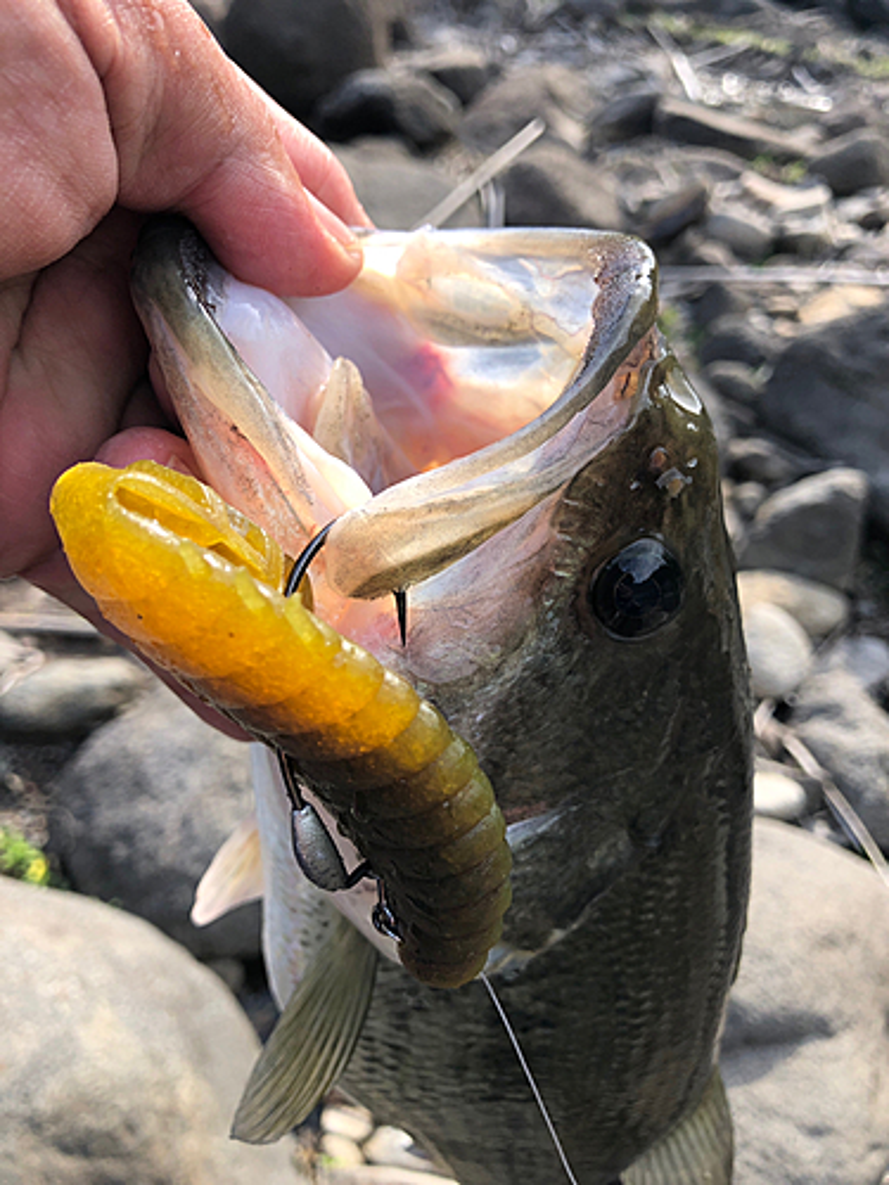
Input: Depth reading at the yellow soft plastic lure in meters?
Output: 0.206
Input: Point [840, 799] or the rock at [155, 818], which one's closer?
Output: rock at [155, 818]
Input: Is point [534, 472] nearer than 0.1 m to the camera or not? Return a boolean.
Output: False
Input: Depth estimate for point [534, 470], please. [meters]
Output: 0.252
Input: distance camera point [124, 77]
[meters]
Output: 0.272
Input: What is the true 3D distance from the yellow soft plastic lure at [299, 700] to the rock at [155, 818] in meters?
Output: 0.347
